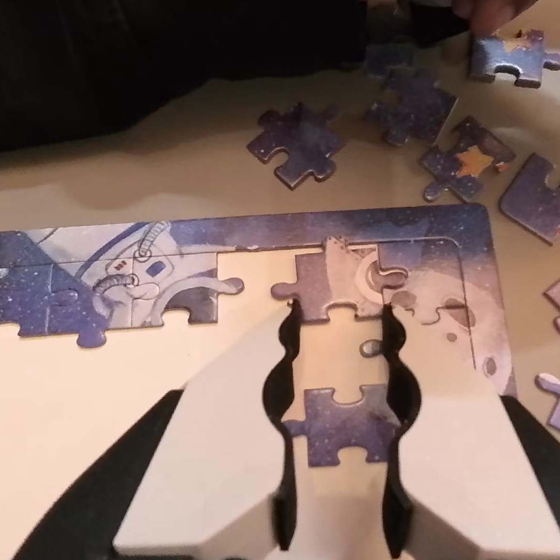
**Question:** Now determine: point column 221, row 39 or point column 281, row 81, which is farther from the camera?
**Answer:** point column 281, row 81

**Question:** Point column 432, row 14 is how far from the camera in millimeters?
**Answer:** 182mm

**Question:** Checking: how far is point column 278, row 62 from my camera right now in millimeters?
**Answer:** 181mm

